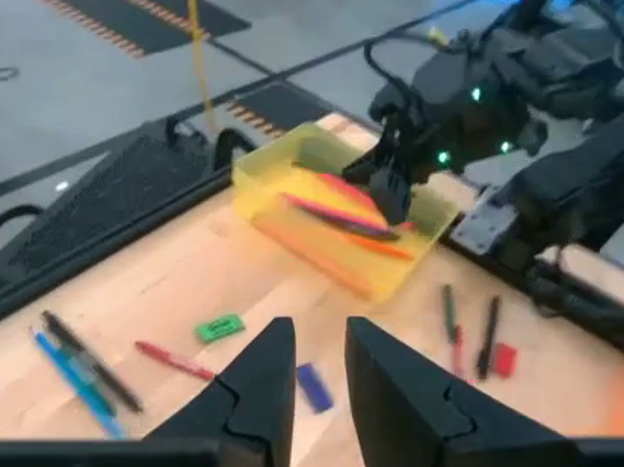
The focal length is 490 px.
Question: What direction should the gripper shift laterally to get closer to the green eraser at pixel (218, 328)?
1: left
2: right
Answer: 1

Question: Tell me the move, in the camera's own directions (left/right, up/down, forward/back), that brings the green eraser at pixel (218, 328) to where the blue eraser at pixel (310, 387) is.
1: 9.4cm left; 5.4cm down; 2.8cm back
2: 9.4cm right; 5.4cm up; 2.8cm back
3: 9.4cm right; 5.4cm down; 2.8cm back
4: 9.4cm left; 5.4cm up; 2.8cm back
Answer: 3

